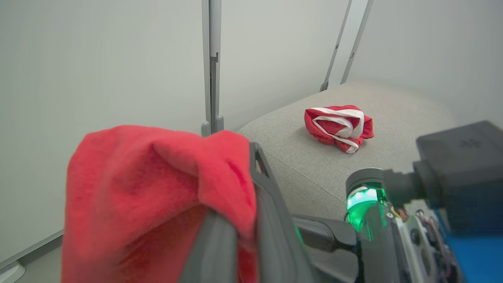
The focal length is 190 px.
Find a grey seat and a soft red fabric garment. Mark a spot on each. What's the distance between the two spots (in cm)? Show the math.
Grey seat: pixel (311, 166), depth ≈ 44.4 cm
Soft red fabric garment: pixel (338, 124), depth ≈ 44.0 cm
Offset in the image plane ≈ 11.4 cm
Depth offset = 44.4 - 44.0 = 0.4 cm
Total distance = √(offset in the image plane² + depth offset²) = √(11.4² + 0.4²) = 11.4 cm
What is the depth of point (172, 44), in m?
0.553
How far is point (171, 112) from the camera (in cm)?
65.2
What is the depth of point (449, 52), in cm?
95.3
